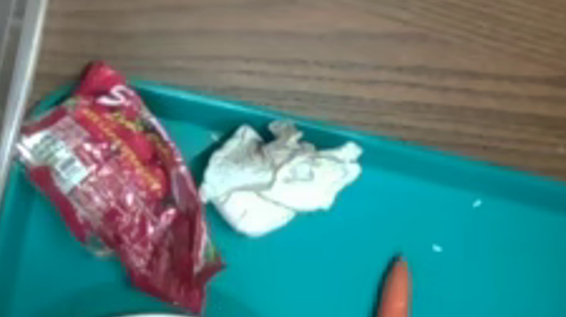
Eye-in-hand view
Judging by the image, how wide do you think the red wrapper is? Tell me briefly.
A grasp on the red wrapper requires a jaw opening of about 6.6 centimeters.

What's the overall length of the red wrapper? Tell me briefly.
End to end, the red wrapper spans about 11.9 centimeters.

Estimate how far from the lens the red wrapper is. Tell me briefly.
The red wrapper lies at roughly 40.7 centimeters from the camera.

